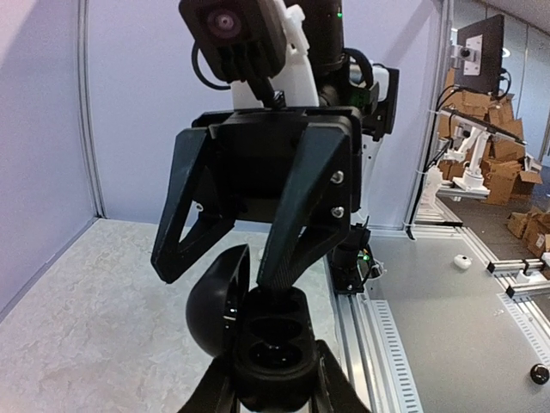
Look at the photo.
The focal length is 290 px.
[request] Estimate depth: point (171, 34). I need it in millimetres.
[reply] 670 mm.
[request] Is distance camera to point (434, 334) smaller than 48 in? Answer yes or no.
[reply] Yes.
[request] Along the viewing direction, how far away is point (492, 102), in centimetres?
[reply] 304.6 cm.
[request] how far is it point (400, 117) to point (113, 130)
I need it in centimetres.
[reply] 84.7 cm.
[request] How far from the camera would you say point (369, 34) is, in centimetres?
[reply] 65.2 cm.
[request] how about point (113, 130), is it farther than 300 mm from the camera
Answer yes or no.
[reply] Yes.
